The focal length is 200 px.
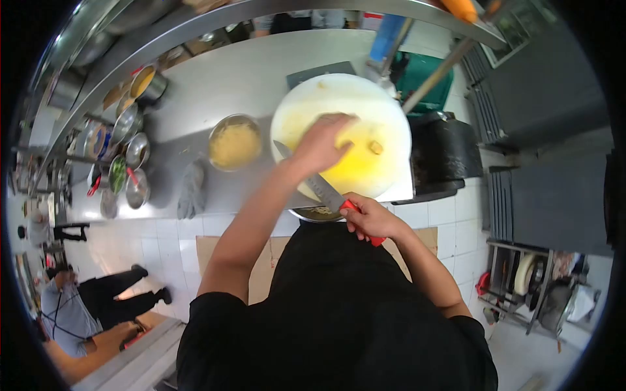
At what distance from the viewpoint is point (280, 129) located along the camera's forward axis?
1.579ft

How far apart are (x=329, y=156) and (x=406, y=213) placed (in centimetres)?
122.3

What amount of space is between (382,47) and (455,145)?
410 mm

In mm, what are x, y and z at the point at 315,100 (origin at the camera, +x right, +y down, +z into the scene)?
(4, -261, 480)

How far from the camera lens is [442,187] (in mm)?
640

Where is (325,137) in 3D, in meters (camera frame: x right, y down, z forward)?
(0.021, -0.113, 0.352)

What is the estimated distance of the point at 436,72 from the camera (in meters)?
0.291

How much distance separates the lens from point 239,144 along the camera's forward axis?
52.5 cm

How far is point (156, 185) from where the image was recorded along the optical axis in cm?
60.6

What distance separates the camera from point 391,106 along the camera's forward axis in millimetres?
468

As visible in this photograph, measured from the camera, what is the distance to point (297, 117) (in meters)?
0.482

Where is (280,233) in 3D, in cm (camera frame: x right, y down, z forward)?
(-23.3, 22.6, 137.3)

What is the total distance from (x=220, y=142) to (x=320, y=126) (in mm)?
334

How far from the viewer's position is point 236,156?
1.751 ft

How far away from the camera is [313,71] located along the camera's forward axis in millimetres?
546
